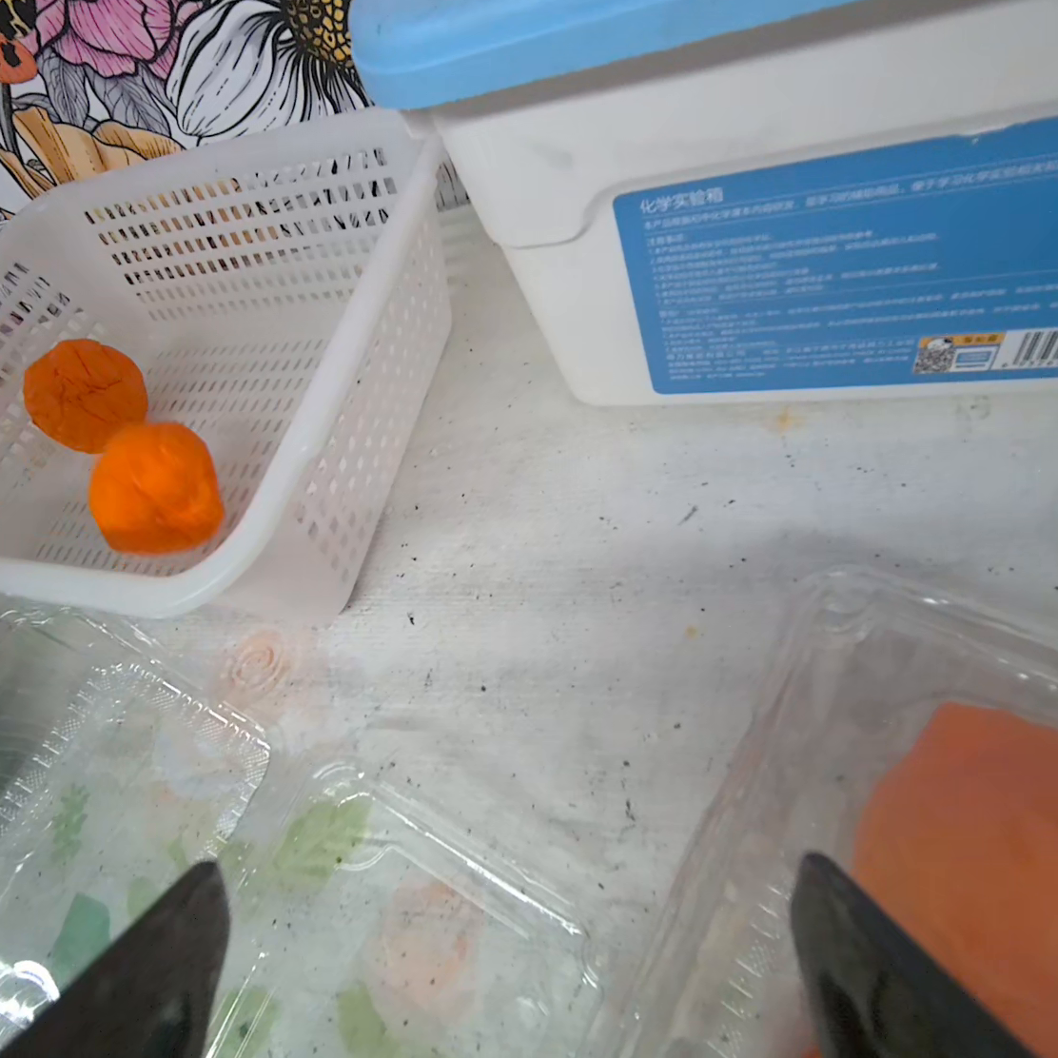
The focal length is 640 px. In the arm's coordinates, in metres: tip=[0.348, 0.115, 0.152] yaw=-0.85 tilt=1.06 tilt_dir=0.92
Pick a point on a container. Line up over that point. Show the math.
Container: at (860, 160)
Spot straight below the gripper: (658, 924)
Gap right in the picture ≈ 0.098 m
Gap up in the picture ≈ 0.179 m
Picture right, in the arm's axes = (cos(yaw), sin(yaw)) = (cos(-0.85), sin(-0.85)) = (0.660, -0.751)
Picture up, in the arm's axes = (-sin(yaw), cos(yaw)) = (0.751, 0.660)
Move = gap right × picture right + gap up × picture up = 0.098 × (0.660, -0.751) + 0.179 × (0.751, 0.660) = (0.199, 0.045) m
Target = tip + move = (0.348, 0.115) + (0.199, 0.045) = (0.547, 0.160) m
Distance to move = √(0.199² + 0.045²) = 0.204 m
Already lined up (within 0.02 m)? 0.204 ≥ 0.02, so no
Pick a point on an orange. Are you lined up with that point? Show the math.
Orange: at (156, 505)
Spot straight below the gripper: (658, 924)
Gap right in the picture ≈ -0.223 m
Gap up in the picture ≈ 0.171 m
Picture right, in the arm's axes = (cos(yaw), sin(yaw)) = (cos(-0.85), sin(-0.85)) = (0.660, -0.751)
Picture up, in the arm's axes = (-sin(yaw), cos(yaw)) = (0.751, 0.660)
Move = gap right × picture right + gap up × picture up = -0.223 × (0.660, -0.751) + 0.171 × (0.751, 0.660) = (-0.019, 0.280) m
Target = tip + move = (0.348, 0.115) + (-0.019, 0.280) = (0.329, 0.395) m
Distance to move = √((-0.019)² + 0.280²) = 0.281 m
Lined up (within 0.02 m)? 0.281 ≥ 0.02, so no
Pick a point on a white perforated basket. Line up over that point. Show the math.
White perforated basket: at (245, 260)
Spot straight below the gripper: (658, 924)
Gap right in the picture ≈ -0.225 m
Gap up in the picture ≈ 0.362 m
Picture right, in the arm's axes = (cos(yaw), sin(yaw)) = (cos(-0.85), sin(-0.85)) = (0.660, -0.751)
Picture up, in the arm's axes = (-sin(yaw), cos(yaw)) = (0.751, 0.660)
Move = gap right × picture right + gap up × picture up = -0.225 × (0.660, -0.751) + 0.362 × (0.751, 0.660) = (0.123, 0.408) m
Target = tip + move = (0.348, 0.115) + (0.123, 0.408) = (0.471, 0.523) m
Distance to move = √(0.123² + 0.408²) = 0.426 m
Already lined up (within 0.02 m)? 0.426 ≥ 0.02, so no
